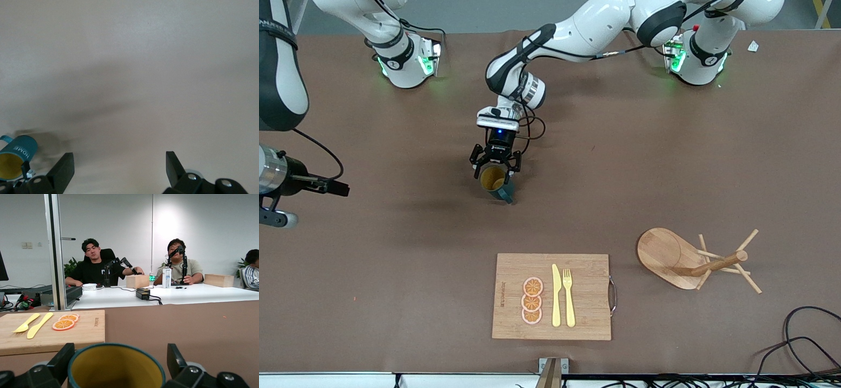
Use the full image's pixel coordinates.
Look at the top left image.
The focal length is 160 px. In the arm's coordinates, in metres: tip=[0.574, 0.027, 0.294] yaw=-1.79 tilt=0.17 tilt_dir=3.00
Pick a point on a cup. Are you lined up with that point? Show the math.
Cup: at (17, 156)
Spot straight below the gripper: (124, 89)
Gap right in the picture: about -0.283 m
Gap up in the picture: about -0.159 m
Picture right, in the arm's axes = (cos(yaw), sin(yaw)) = (cos(-1.79), sin(-1.79)) = (-0.217, -0.976)
Picture up, in the arm's axes = (-sin(yaw), cos(yaw)) = (0.976, -0.217)
Move = gap right * picture right + gap up * picture up = -0.283 * (-0.217, -0.976) + (-0.159) * (0.976, -0.217) = (-0.094, 0.311) m
Target = tip + move = (0.574, 0.027) + (-0.094, 0.311) = (0.480, 0.338) m
Length of the move = sqrt((-0.094)^2 + 0.311^2) = 0.325 m
Lined up (within 0.02 m)? 0.325 >= 0.02, so no
